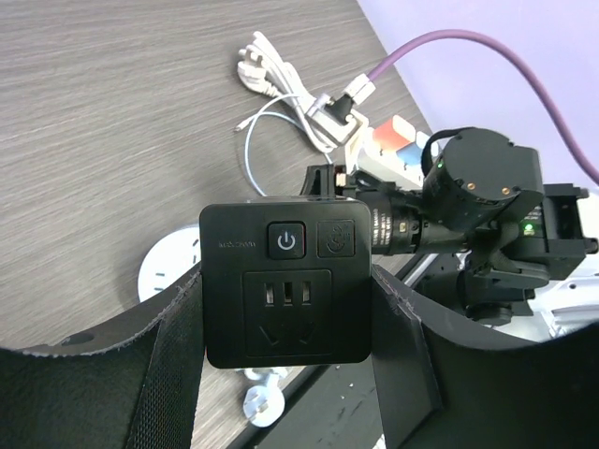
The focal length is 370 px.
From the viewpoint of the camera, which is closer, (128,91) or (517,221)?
(517,221)

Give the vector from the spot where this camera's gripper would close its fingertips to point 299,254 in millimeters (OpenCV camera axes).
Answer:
(3, -9, -25)

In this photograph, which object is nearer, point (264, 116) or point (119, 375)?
point (119, 375)

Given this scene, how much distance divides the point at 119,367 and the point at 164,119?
0.371 m

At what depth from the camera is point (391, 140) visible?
1.684 ft

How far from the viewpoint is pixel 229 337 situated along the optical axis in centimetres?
12.6

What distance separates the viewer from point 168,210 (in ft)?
1.198

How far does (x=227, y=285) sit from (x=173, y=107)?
335 mm

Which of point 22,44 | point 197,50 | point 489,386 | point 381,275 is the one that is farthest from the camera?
point 197,50

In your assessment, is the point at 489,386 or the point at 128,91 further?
the point at 128,91

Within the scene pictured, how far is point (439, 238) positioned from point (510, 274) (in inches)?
2.47

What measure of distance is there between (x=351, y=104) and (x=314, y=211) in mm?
194

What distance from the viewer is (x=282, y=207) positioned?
12.4 cm

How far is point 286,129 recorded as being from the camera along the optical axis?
1.579ft

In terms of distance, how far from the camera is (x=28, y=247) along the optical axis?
0.964ft

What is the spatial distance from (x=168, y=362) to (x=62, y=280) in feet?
0.869

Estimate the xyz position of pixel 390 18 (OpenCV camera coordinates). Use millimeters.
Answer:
(169, -390, 681)

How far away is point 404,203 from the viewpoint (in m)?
0.298

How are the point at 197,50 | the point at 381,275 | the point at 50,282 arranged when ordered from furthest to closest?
the point at 197,50 > the point at 50,282 > the point at 381,275

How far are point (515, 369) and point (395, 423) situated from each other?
6.7 centimetres

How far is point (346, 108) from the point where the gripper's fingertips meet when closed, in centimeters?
18.4

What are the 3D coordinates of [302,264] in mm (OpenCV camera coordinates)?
(1, 13, 125)

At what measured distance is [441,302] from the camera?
0.485 meters

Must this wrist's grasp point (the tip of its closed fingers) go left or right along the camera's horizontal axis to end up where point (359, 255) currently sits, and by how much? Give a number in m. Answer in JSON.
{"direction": "right", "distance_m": 0.024}

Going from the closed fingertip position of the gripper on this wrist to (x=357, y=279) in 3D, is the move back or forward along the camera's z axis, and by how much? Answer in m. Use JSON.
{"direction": "back", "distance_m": 0.023}

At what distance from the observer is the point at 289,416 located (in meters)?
0.373

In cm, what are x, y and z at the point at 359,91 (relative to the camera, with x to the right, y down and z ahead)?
(4.7, -10.6, 28.8)
